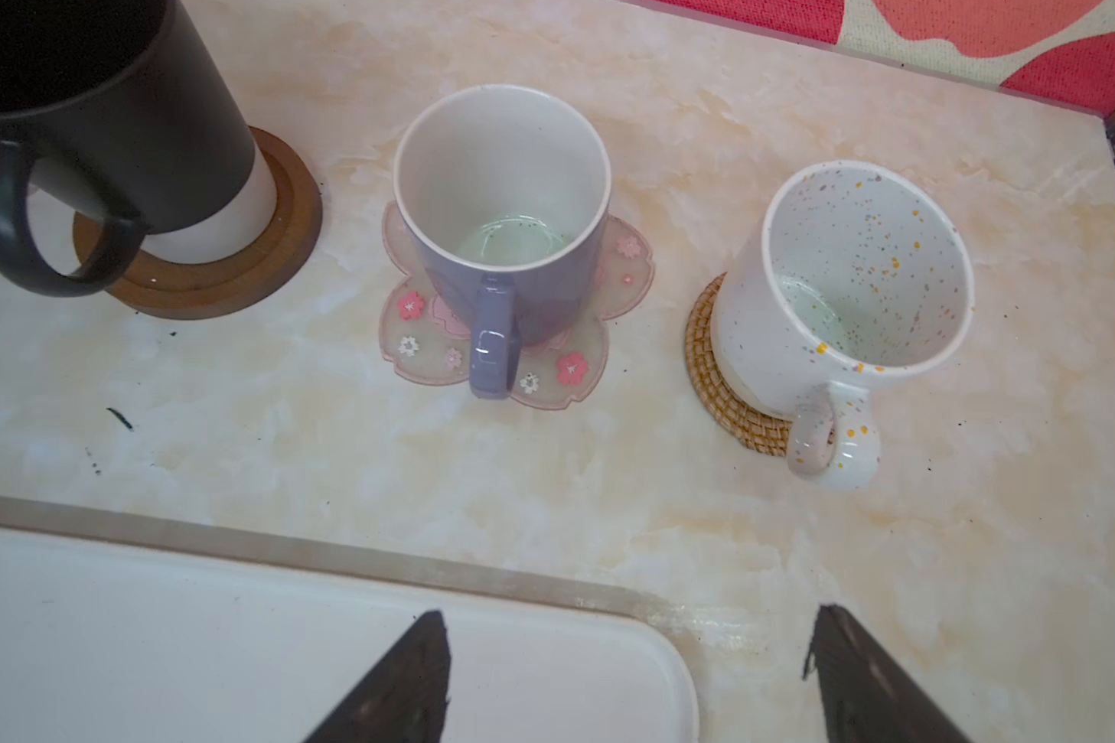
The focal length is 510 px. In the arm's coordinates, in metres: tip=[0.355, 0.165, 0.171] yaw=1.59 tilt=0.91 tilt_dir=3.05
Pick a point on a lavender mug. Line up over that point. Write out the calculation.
Lavender mug: pixel (502, 224)
Where the gripper would land: (579, 621)
Error right in the picture ≈ -0.053 m
Error up in the picture ≈ 0.190 m
Picture right, in the arm's axes = (cos(yaw), sin(yaw)) = (cos(1.59), sin(1.59)) = (-0.019, 1.000)
Picture up, in the arm's axes = (-sin(yaw), cos(yaw)) = (-1.000, -0.019)
Move = error right · picture right + error up · picture up = -0.053 · (-0.019, 1.000) + 0.190 · (-1.000, -0.019) = (-0.189, -0.057) m
Target = tip + move = (0.355, 0.165) + (-0.189, -0.057) = (0.166, 0.108) m
Distance to move = √((-0.189)² + (-0.057)²) = 0.197 m
Lined up to begin with (within 0.02 m)? 0.197 ≥ 0.02, so no
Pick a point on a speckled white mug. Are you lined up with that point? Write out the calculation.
Speckled white mug: pixel (859, 272)
Where the gripper would land: (579, 621)
Error right in the picture ≈ 0.135 m
Error up in the picture ≈ 0.153 m
Picture right, in the arm's axes = (cos(yaw), sin(yaw)) = (cos(1.59), sin(1.59)) = (-0.019, 1.000)
Picture up, in the arm's axes = (-sin(yaw), cos(yaw)) = (-1.000, -0.019)
Move = error right · picture right + error up · picture up = 0.135 · (-0.019, 1.000) + 0.153 · (-1.000, -0.019) = (-0.156, 0.132) m
Target = tip + move = (0.355, 0.165) + (-0.156, 0.132) = (0.199, 0.297) m
Distance to move = √((-0.156)² + 0.132²) = 0.204 m
Lined up (within 0.02 m)? 0.204 ≥ 0.02, so no
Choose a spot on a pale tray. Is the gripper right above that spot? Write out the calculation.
Pale tray: pixel (206, 659)
Where the gripper would land: (579, 621)
Error right in the picture ≈ -0.150 m
Error up in the picture ≈ -0.014 m
Picture right, in the arm's axes = (cos(yaw), sin(yaw)) = (cos(1.59), sin(1.59)) = (-0.019, 1.000)
Picture up, in the arm's axes = (-sin(yaw), cos(yaw)) = (-1.000, -0.019)
Move = error right · picture right + error up · picture up = -0.150 · (-0.019, 1.000) + (-0.014) · (-1.000, -0.019) = (0.017, -0.150) m
Target = tip + move = (0.355, 0.165) + (0.017, -0.150) = (0.372, 0.015) m
Distance to move = √(0.017² + (-0.150)²) = 0.151 m
Lined up (within 0.02 m)? 0.151 ≥ 0.02, so no
